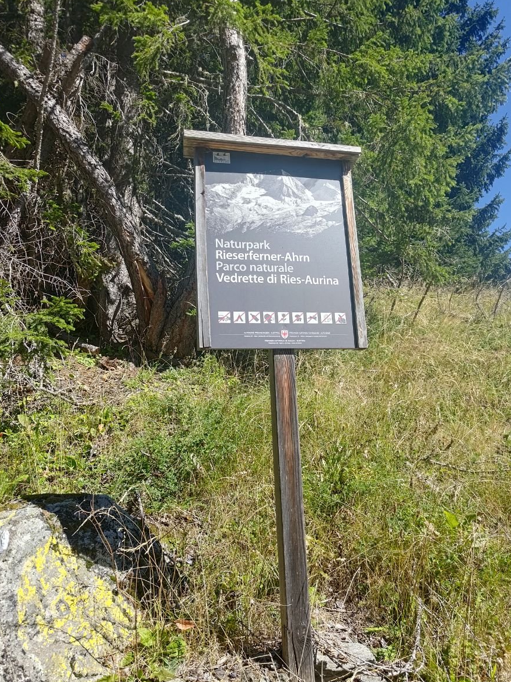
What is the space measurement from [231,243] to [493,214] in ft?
62.8

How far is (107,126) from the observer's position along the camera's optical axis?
7.25 metres

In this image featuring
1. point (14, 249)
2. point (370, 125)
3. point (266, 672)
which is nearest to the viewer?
point (266, 672)

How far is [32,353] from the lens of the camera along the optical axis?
179 inches

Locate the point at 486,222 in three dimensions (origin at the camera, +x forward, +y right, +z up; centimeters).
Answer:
(1841, 918, 470)

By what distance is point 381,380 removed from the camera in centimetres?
532

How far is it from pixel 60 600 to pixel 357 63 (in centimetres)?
701

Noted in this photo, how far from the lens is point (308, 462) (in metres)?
3.77

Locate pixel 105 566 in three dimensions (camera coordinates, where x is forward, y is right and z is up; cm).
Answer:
(253, -81, -123)

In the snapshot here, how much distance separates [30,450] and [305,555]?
111 inches

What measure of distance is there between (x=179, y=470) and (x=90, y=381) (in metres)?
2.21

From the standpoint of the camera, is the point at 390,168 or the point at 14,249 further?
the point at 390,168

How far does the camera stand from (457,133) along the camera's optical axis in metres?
10.4

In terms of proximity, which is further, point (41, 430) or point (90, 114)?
point (90, 114)

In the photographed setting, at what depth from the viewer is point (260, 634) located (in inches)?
99.3

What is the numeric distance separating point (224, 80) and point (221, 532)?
5.98m

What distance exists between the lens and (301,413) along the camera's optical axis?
4433mm

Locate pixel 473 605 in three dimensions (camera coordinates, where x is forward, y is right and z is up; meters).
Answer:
(2.44, 1.16, -1.41)

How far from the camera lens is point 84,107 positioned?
262 inches

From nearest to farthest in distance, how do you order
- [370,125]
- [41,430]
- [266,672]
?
[266,672] < [41,430] < [370,125]

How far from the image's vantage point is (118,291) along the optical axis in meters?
6.64

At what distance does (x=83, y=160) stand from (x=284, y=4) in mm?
4160
